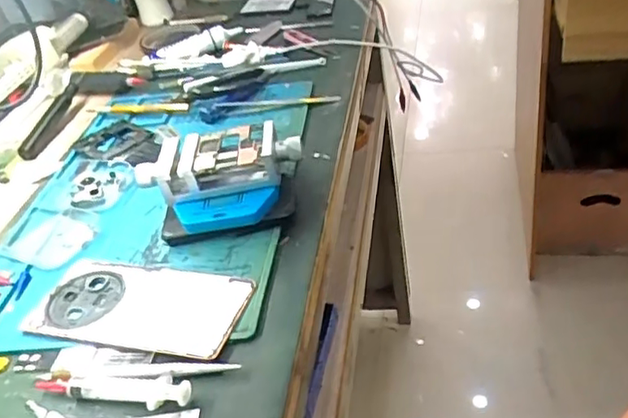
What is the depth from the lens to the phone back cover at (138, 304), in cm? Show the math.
Edges: (44, 295), (236, 323)
True span across the view ≈ 14.3 cm
Span in pixels = √((236 - 44)² + (323 - 295)²) = 194 px
Focal length ≈ 610 px
Distance = focal length · true span / span in pixels = 610 · 14.3 / 194 = 45.0 cm
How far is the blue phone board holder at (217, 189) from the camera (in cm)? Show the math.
Edges: (134, 173), (293, 173)
True span across the view ≈ 13.4 cm
Span in pixels = 293 - 134 = 159 px
Distance = focal length · true span / span in pixels = 610 · 13.4 / 159 = 51.4 cm
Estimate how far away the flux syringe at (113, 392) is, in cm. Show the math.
Edges: (36, 388), (192, 388)
True span across the view ≈ 10.0 cm
Span in pixels = 192 - 36 = 156 px
Distance = focal length · true span / span in pixels = 610 · 10.0 / 156 = 39.1 cm
